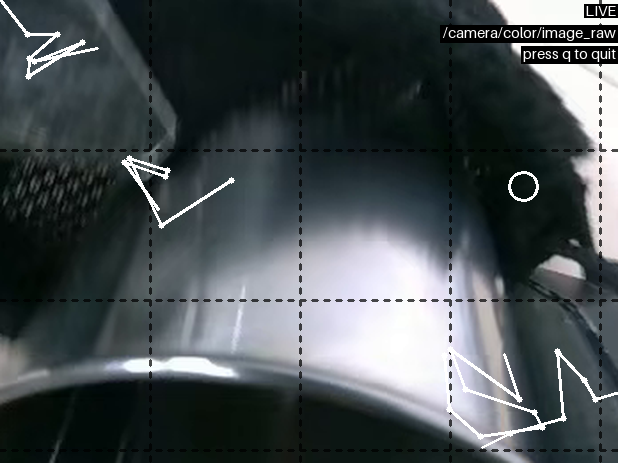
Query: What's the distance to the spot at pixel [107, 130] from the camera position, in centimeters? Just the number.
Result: 6.1
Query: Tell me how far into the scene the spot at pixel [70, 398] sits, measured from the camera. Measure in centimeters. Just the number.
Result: 5.9
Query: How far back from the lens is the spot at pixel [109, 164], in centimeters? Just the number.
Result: 6.3
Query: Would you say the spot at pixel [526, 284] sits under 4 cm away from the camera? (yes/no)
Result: no
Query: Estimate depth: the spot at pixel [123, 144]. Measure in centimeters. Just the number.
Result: 6.2
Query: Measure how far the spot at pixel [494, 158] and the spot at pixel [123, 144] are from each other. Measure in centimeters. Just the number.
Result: 3.5
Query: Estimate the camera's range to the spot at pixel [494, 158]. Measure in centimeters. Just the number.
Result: 6.9
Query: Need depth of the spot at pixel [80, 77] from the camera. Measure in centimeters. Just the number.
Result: 5.8
